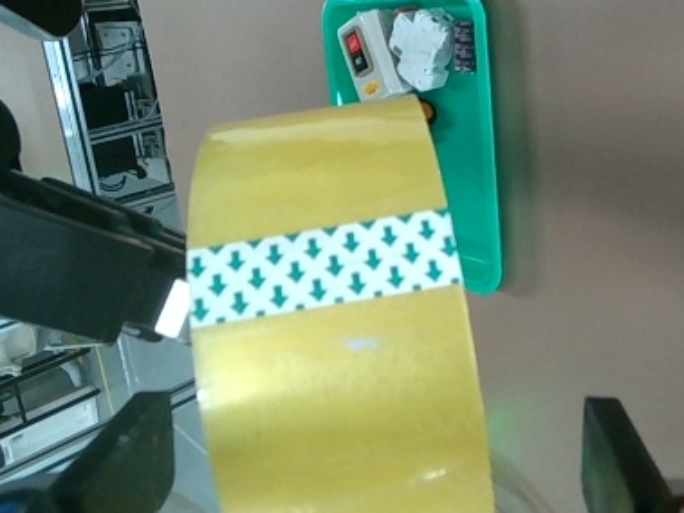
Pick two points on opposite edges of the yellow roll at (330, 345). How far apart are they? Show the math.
Physical span ≈ 5.3 cm
Edge pixels: (197, 368), (468, 323)
Span in the image = √((468 − 197)² + (368 − 323)²) = 275 px
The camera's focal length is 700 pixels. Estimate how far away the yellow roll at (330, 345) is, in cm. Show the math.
Distance = focal length × physical span ÷ span in the image = 700 × 5.3 ÷ 275 = 13.5 cm
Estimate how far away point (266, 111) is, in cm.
105.6
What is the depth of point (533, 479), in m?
0.826
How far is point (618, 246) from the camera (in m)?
0.663
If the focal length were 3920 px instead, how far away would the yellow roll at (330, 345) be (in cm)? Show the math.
Distance = focal length × physical span ÷ span in the image = 3920 × 5.3 ÷ 275 = 75.5 cm
